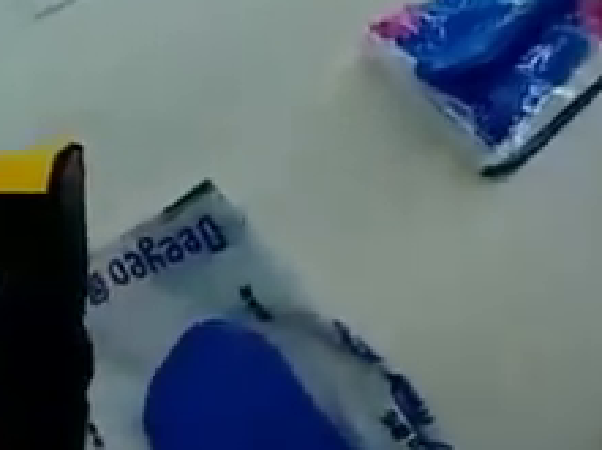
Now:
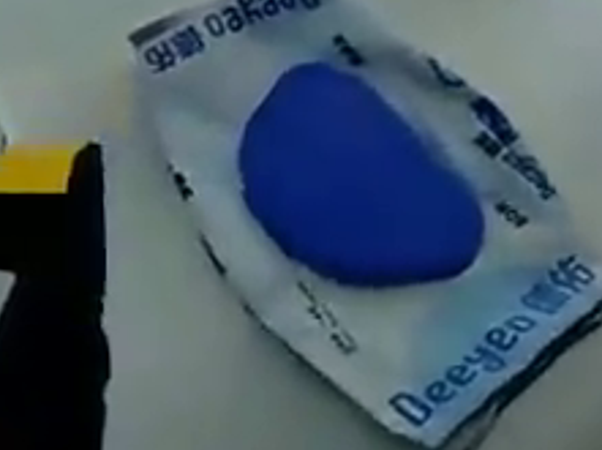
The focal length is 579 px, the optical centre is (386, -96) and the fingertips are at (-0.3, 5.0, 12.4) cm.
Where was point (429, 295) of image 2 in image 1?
out of view
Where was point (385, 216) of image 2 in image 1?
out of view
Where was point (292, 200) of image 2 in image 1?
out of view
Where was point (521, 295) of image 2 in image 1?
out of view
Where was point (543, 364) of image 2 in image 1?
out of view
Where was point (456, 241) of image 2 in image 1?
out of view
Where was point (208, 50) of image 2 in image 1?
[113, 298]
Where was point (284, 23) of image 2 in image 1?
[189, 269]
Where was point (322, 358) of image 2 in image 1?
out of view
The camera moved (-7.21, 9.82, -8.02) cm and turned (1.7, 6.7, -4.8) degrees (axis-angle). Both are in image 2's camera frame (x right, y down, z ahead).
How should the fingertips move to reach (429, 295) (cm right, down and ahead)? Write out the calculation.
Same point in image 1: out of view, so can't triangulate
Depth ≈ 17.1 cm
Right of the camera ≈ 1.5 cm
Down from the camera ≈ 13.9 cm
From the fingertips = (right, down, depth) − fingertips = (1.5, 13.9, 17.1) − (-0.3, 5.0, 12.4) = (1.8, 8.9, 4.7) cm
Would the fingertips close on that exact spot? no
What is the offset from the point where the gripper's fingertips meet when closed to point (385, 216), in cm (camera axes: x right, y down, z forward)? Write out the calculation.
Same point in image 1: out of view, so can't triangulate
Depth ≈ 19.2 cm
Right of the camera ≈ 0.0 cm
Down from the camera ≈ 11.5 cm
From the fingertips = (right, down, depth) − fingertips = (0.0, 11.5, 19.2) − (-0.3, 5.0, 12.4) = (0.3, 6.5, 6.8) cm
Would the fingertips close on that exact spot? no
